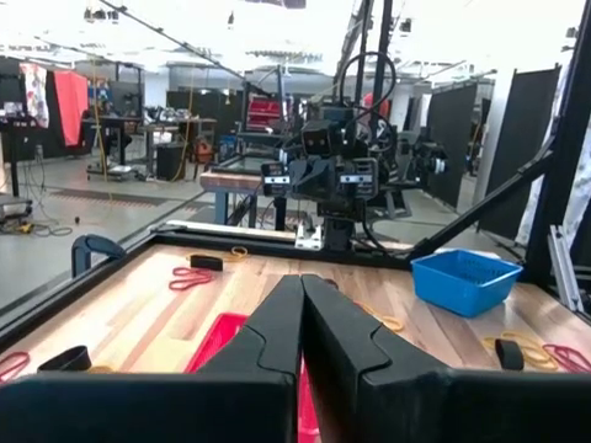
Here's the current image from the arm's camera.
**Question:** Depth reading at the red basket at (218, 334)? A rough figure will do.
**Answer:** 0.4 meters.

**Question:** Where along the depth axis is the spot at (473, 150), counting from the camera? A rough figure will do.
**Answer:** 4.8 meters.

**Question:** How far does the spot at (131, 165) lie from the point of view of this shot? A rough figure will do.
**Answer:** 5.5 meters.

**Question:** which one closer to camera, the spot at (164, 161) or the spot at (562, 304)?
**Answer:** The spot at (562, 304).

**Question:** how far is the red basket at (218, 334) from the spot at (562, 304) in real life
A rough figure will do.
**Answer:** 0.6 meters.

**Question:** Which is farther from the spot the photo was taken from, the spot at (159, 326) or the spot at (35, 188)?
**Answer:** The spot at (35, 188).

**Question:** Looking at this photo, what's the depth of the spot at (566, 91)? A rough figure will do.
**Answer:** 0.7 meters.

